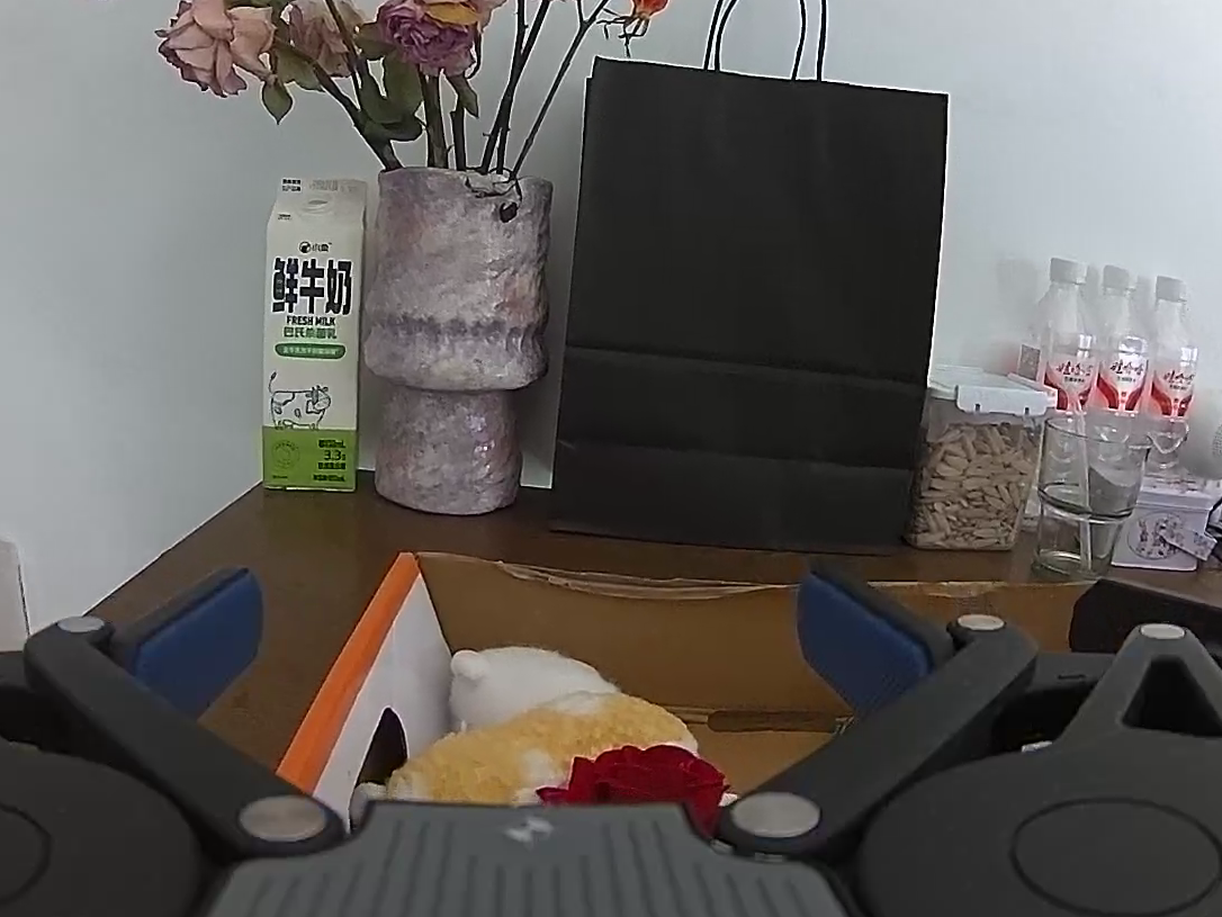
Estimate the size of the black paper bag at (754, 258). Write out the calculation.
Real size ≈ 32.1 cm
Edges: (729, 545), (771, 78)
Apparent size = √((771 - 729)² + (545 - 78)²) = 469 px
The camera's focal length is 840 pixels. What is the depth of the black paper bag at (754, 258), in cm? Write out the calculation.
Depth = focal length × real size / apparent size = 840 × 32.1 / 469 = 57.5 cm
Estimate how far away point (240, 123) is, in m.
0.671
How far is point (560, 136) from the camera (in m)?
0.626
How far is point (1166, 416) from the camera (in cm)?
56.8
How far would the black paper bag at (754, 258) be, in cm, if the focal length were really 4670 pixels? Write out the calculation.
Depth = focal length × real size / apparent size = 4670 × 32.1 / 469 = 319.6 cm
